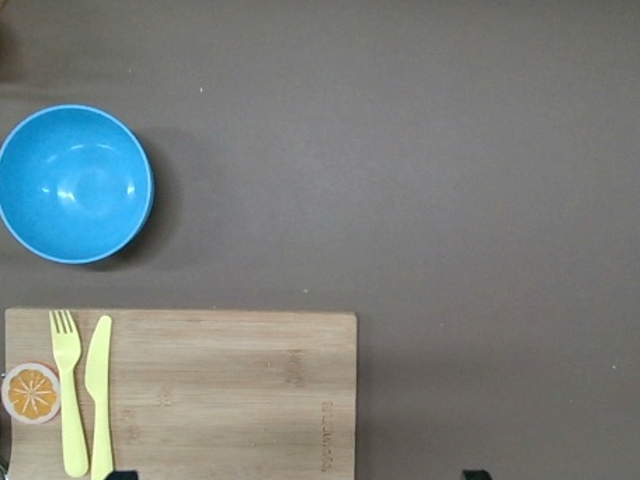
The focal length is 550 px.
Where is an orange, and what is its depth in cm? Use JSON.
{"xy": [30, 389], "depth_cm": 50.1}
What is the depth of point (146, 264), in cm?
51.6
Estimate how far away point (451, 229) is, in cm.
51.9
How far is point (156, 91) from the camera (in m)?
0.510
